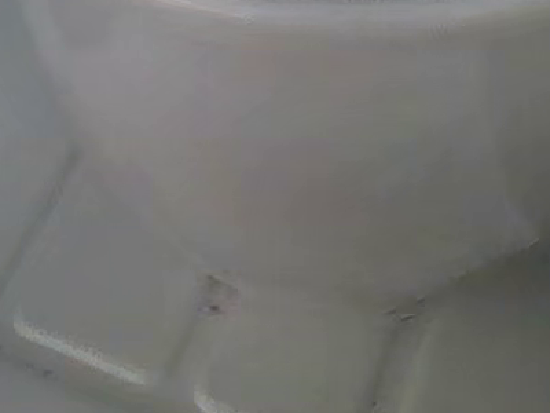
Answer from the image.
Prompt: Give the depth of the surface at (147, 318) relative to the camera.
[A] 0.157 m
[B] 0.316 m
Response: [A]

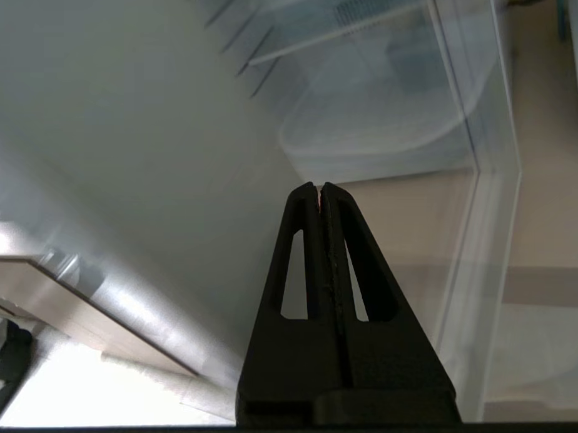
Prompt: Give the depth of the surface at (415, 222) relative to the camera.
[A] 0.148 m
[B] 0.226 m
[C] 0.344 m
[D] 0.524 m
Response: [D]

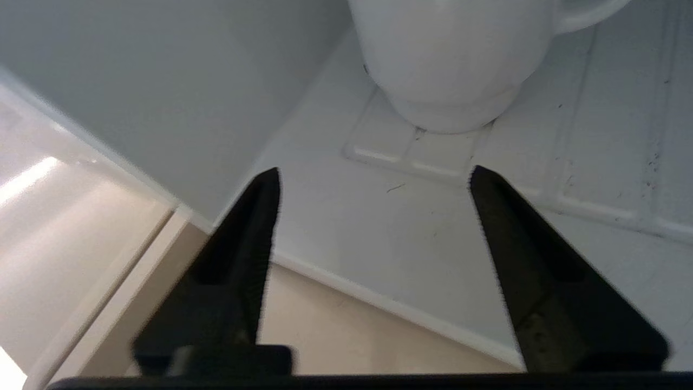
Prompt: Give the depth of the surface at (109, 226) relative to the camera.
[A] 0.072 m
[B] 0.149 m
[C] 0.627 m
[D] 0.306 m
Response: [D]

